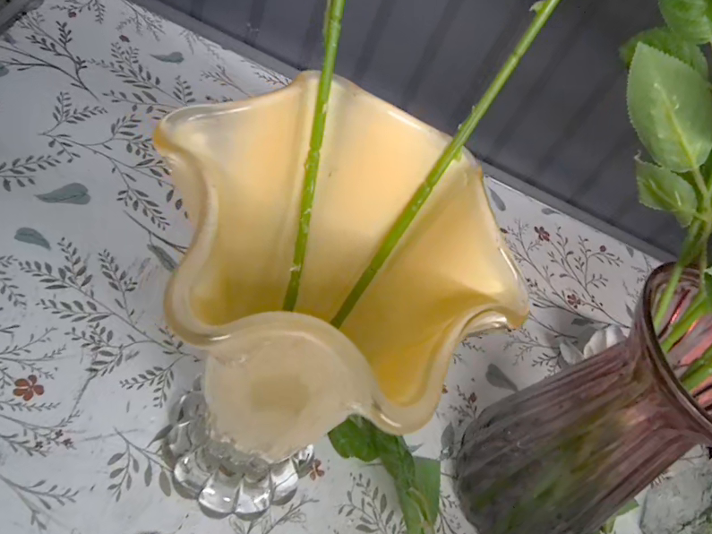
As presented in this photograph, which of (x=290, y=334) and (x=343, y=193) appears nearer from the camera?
(x=290, y=334)

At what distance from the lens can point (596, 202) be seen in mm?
662

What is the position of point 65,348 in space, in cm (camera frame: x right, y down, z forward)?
(-17.1, 4.4, 40.4)

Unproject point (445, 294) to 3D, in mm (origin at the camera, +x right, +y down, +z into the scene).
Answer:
(41, 11, 261)

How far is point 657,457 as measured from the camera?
1.012 ft

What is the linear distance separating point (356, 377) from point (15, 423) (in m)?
0.263

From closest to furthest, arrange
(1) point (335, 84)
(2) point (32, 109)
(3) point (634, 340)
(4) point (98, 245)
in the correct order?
(1) point (335, 84) < (3) point (634, 340) < (4) point (98, 245) < (2) point (32, 109)

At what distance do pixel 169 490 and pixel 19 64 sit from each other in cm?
33.1

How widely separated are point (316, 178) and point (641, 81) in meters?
0.162

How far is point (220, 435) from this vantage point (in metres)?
0.323

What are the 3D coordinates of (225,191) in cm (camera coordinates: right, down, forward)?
(-4.7, -2.7, 23.6)

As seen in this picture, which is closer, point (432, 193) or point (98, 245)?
point (432, 193)

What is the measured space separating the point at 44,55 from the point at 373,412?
0.453 m

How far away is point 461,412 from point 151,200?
0.279m

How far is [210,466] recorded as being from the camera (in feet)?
1.232

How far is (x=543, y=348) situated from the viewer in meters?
0.527

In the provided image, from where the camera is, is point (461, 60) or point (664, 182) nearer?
point (664, 182)

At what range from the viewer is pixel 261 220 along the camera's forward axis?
278 mm

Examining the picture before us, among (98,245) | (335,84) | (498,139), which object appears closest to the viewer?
(335,84)

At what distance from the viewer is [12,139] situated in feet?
1.534

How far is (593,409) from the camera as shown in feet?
1.054

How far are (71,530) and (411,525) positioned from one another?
18.4cm

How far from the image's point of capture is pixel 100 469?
1.233 ft
